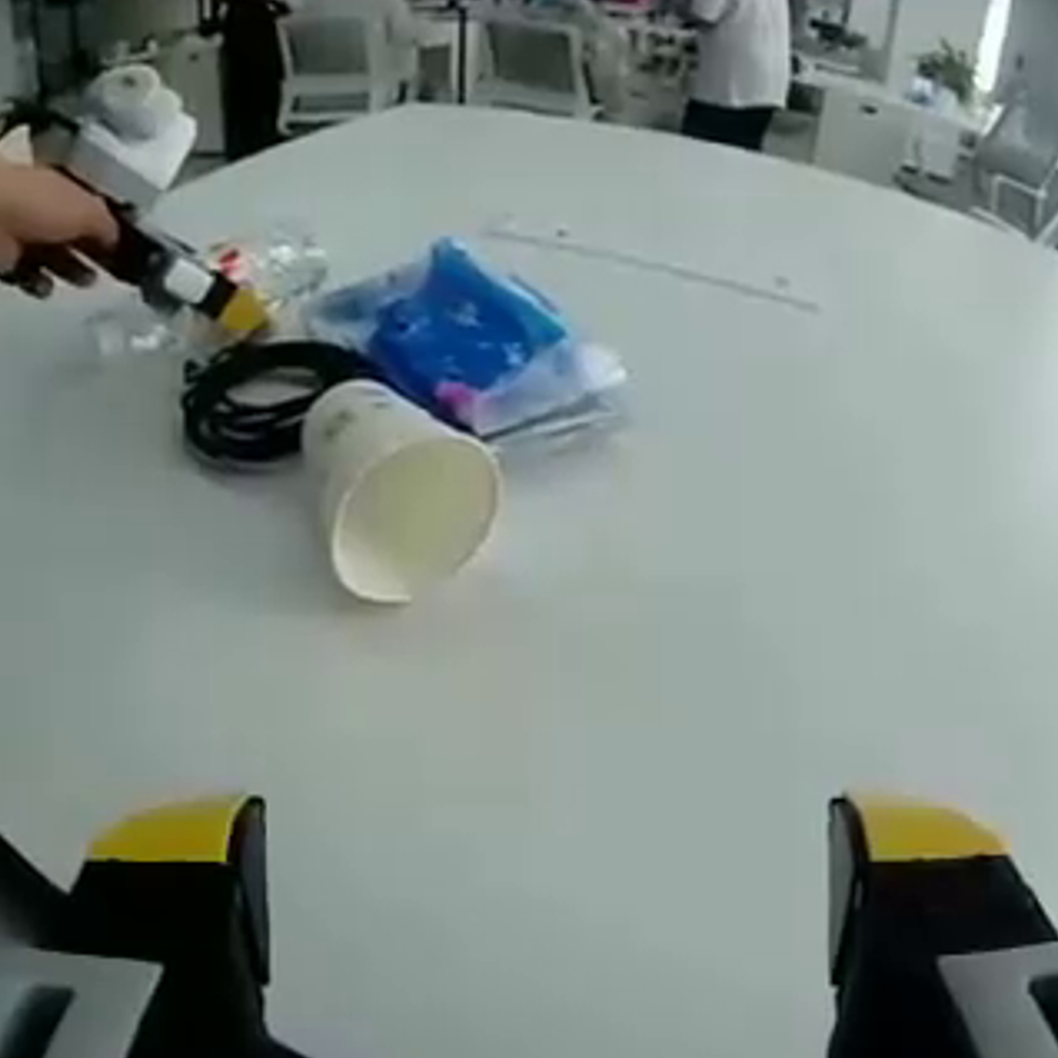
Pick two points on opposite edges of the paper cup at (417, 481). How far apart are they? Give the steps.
Real size: about 6.8 cm
Edges: (320, 506), (495, 462)
Size in pixels = sqrt((495 - 320)^2 + (506 - 462)^2) = 180 px
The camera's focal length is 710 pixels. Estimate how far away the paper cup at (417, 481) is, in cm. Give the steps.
Distance from the camera = focal length * real size / size in pixels = 710 * 6.8 / 180 = 26.8 cm
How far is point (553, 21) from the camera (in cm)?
202.0
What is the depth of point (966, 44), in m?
3.620
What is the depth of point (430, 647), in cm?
26.4
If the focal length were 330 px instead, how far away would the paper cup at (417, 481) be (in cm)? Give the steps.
Distance from the camera = focal length * real size / size in pixels = 330 * 6.8 / 180 = 12.5 cm
